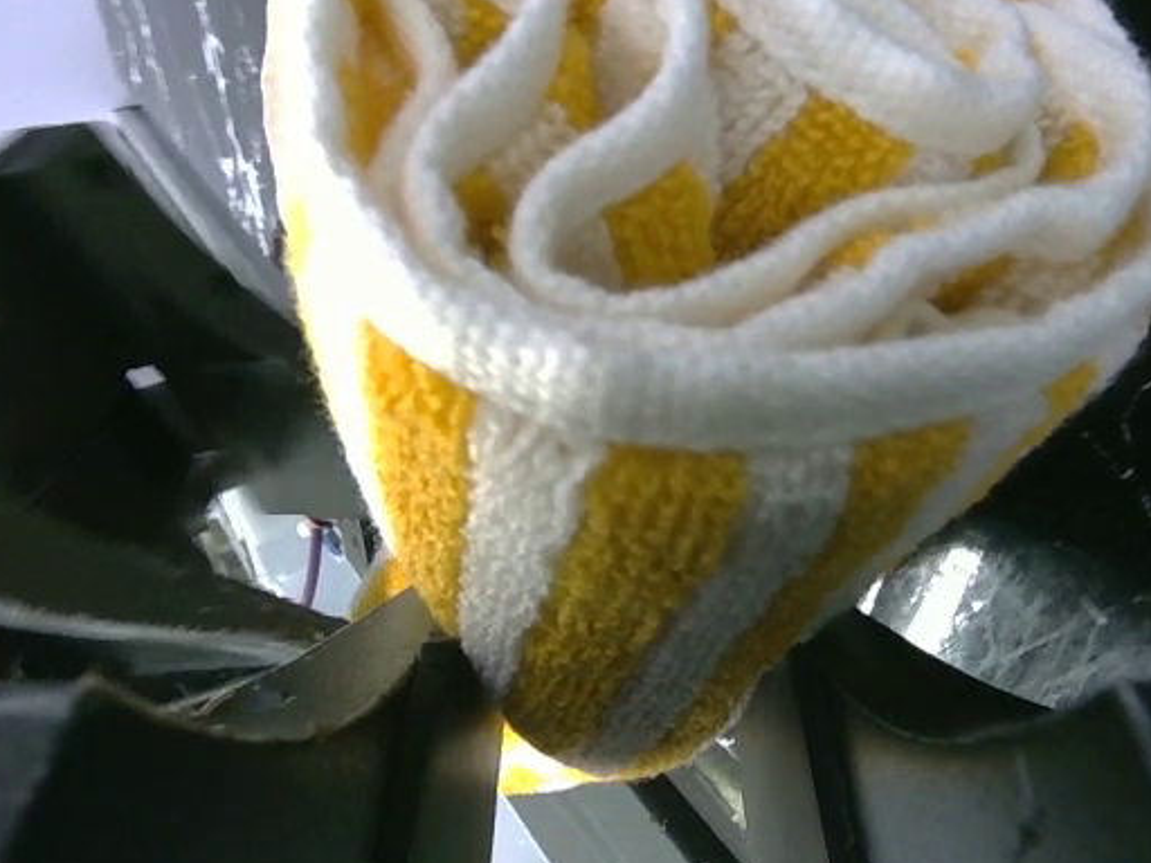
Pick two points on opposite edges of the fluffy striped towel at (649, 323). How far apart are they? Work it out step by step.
True span ≈ 6.2 cm
Opposite edges: (306, 323), (1145, 323)
Span in the image = 1145 − 306 = 839 px
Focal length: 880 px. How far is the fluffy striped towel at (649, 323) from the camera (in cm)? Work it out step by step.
Depth = focal length × true span ÷ span in the image = 880 × 6.2 ÷ 839 = 6.5 cm
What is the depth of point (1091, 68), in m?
0.068
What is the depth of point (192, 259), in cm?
18.2
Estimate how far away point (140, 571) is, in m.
0.150
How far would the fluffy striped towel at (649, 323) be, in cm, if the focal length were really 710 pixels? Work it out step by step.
Depth = focal length × true span ÷ span in the image = 710 × 6.2 ÷ 839 = 5.2 cm
